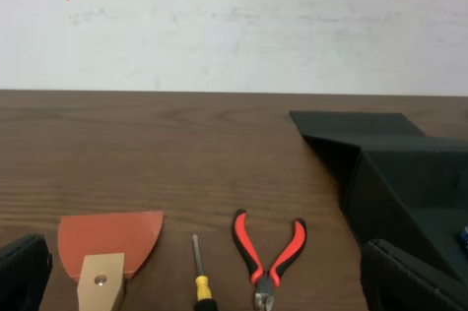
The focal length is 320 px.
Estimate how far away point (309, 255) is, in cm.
30.1
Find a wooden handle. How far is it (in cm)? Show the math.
Position in the image: (100, 281)
Edge pixels: (78, 285), (123, 285)
Apparent span = 123 - 78 = 45 px
Real span ≈ 3.5 cm
Depth = focal length * real span / apparent span = 320 * 3.5 / 45 = 24.9 cm
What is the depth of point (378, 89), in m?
0.67
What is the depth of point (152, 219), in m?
0.32
